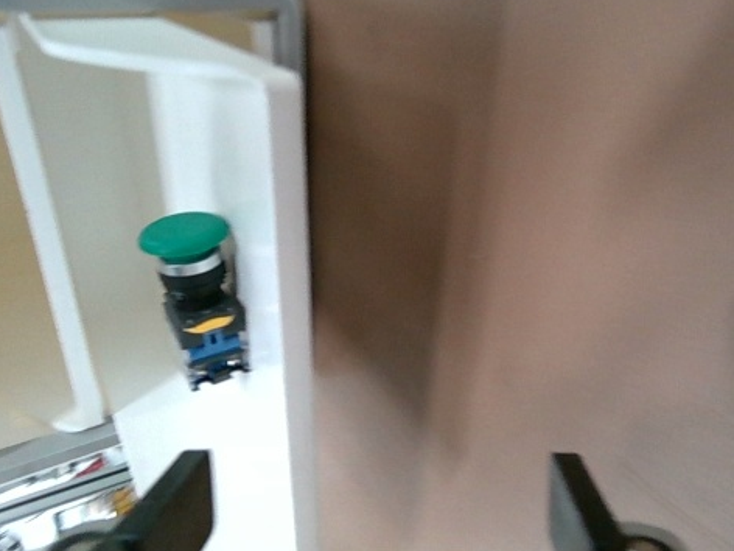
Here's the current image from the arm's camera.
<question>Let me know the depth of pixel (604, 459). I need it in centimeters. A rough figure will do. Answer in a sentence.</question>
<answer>From where the picture was taken, pixel (604, 459) is about 21 cm away.</answer>
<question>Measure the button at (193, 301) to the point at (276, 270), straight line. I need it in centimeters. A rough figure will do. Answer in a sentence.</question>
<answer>Measured in 3D, the distance from the button at (193, 301) to the point at (276, 270) is 6 cm.</answer>
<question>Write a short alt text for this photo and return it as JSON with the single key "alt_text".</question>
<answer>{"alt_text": "A green-topped push button with a black and blue body against a white panel, beside a blurry brownish-pink surface, with dark gripper fingers at the bottom edge."}</answer>
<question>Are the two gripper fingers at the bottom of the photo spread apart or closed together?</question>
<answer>Spread apart</answer>
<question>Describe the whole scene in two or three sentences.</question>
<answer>On the left, a push button with a round green cap and a black and blue body rests inside a white, box-like structure with grey edging. The right side is filled by a plain, brownish-pink surface with soft shadows. Two dark gripper fingers poke in along the bottom edge.</answer>
